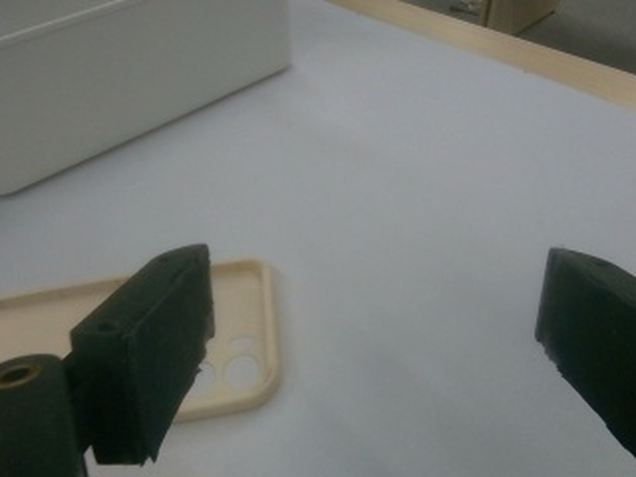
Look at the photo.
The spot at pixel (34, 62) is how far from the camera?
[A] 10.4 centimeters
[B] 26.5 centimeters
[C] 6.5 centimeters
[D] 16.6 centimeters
B
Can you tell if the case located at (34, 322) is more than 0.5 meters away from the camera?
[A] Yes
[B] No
B
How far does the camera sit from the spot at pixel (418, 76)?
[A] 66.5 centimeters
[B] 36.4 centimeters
B
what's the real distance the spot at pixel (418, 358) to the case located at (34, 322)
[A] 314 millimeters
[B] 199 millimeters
B
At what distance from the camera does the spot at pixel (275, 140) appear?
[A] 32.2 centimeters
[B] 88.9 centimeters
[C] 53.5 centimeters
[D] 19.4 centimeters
A
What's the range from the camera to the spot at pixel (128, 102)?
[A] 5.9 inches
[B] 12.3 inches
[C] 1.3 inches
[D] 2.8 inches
B
